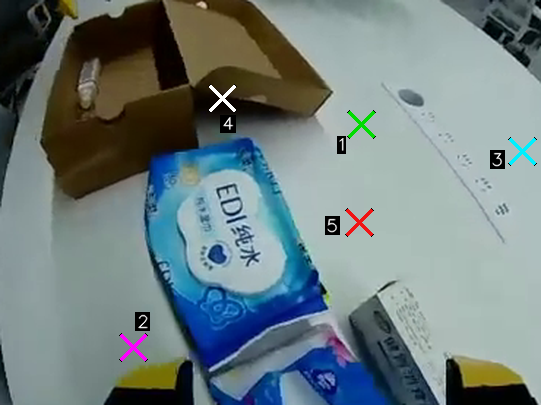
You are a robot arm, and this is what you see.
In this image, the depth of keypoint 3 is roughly 38.3 cm.
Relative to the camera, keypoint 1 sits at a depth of 36.9 cm.
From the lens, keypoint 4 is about 38.2 cm away.
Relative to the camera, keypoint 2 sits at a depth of 21.8 cm.
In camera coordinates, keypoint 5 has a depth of 29.1 cm.
